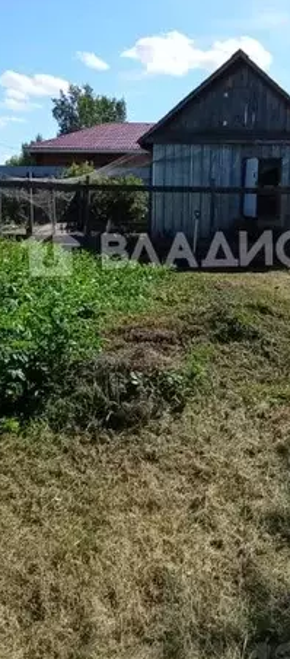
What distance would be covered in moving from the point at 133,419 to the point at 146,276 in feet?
14.5

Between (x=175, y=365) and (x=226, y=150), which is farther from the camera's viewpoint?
(x=226, y=150)

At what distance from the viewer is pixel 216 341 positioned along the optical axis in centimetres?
546

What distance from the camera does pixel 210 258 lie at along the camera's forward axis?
37.3 ft

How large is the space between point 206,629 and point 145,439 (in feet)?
5.04

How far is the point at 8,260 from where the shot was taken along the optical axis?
769cm

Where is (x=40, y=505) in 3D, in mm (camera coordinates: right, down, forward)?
(-536, 886, 3226)

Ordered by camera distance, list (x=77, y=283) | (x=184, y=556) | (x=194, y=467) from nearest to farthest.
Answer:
(x=184, y=556) < (x=194, y=467) < (x=77, y=283)

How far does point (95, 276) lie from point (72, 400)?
11.8ft

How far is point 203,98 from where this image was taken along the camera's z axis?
1240 centimetres

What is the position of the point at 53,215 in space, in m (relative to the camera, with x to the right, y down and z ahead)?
(-1.77, -2.21, 11.30)

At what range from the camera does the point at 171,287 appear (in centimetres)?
766

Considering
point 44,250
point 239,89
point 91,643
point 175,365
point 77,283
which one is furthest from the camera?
point 239,89

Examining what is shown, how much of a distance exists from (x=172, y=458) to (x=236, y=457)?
39 centimetres

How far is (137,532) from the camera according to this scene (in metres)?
3.01

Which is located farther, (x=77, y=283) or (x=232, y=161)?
(x=232, y=161)

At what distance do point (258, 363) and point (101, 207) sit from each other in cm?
964

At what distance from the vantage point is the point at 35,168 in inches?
913

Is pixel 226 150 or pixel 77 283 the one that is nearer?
pixel 77 283

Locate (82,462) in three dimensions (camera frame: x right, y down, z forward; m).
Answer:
(-0.36, 0.76, 3.63)

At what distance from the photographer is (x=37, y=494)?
10.8 feet

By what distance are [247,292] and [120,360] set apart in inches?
129

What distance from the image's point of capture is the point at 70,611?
2.53 metres
